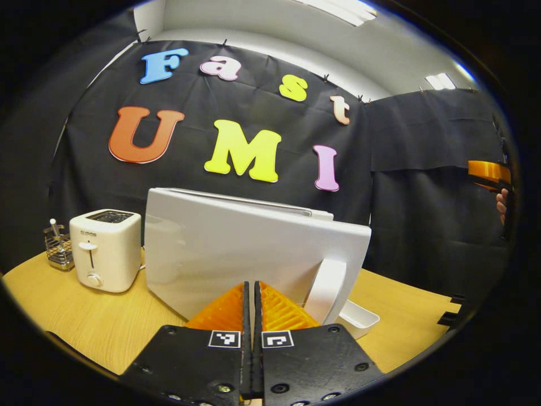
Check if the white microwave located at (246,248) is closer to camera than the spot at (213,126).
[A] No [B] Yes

B

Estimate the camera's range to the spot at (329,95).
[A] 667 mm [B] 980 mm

B

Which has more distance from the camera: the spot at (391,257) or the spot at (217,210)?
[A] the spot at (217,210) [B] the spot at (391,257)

B

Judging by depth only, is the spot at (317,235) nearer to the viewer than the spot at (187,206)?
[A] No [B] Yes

B

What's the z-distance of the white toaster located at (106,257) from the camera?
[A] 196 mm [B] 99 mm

A

